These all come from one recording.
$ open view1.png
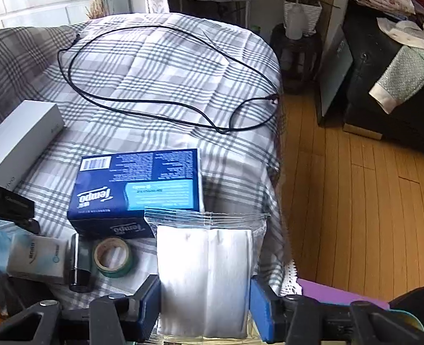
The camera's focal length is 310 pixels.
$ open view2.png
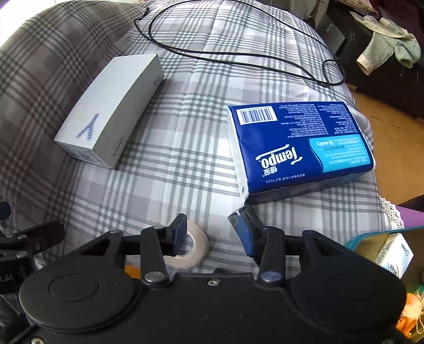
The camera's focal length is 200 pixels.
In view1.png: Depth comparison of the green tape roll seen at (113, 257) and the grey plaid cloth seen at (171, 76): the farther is the grey plaid cloth.
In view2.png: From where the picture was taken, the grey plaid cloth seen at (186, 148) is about 10 inches away.
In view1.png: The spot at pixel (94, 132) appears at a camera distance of 19 inches.
